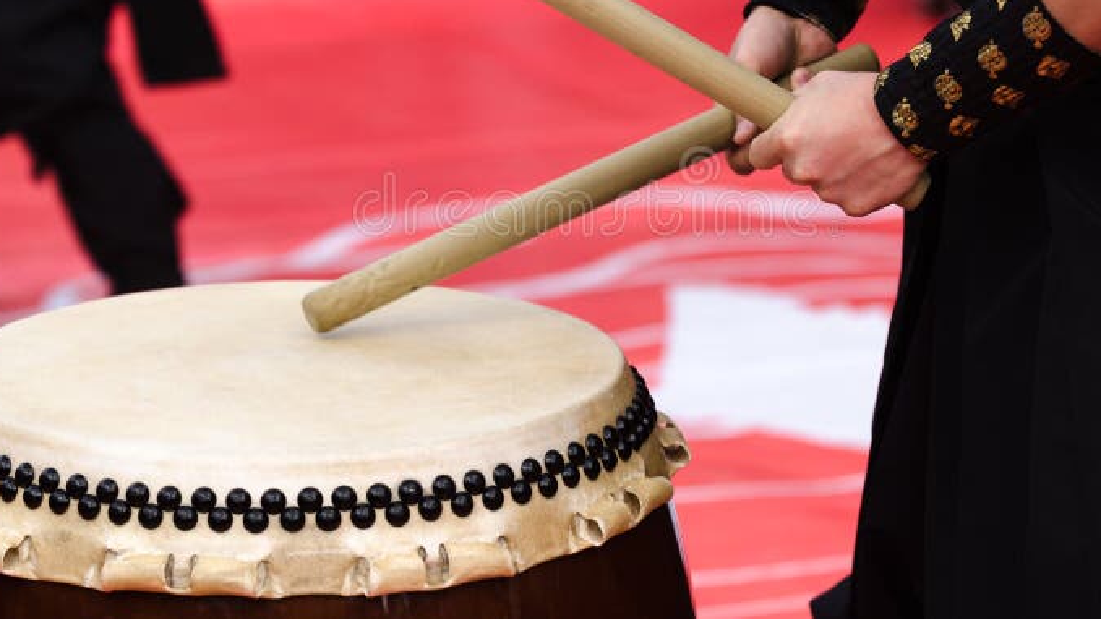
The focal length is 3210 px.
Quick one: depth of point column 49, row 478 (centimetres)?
176.4 centimetres
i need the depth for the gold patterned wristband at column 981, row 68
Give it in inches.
69.1 inches
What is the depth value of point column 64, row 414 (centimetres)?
179.2 centimetres
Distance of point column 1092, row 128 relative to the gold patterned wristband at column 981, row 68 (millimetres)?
88 millimetres
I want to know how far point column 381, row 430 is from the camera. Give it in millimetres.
1776 millimetres
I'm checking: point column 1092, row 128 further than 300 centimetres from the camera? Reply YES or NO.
NO
